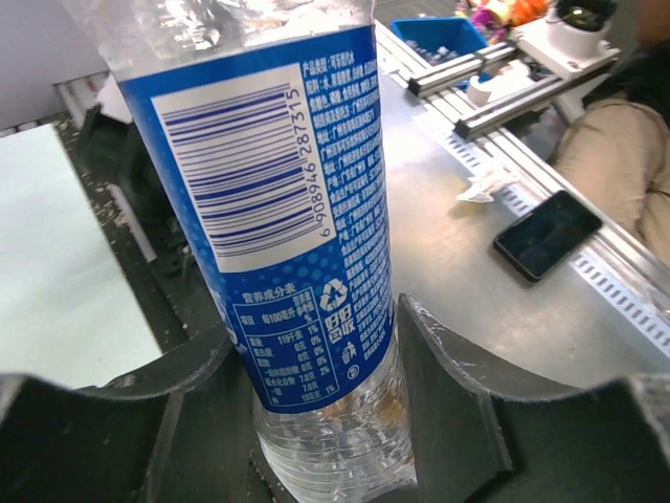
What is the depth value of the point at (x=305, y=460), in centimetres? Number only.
11.9
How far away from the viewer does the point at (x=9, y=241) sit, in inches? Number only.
19.4
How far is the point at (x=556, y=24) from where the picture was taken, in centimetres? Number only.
67.9
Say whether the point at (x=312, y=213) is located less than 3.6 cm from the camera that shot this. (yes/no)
no
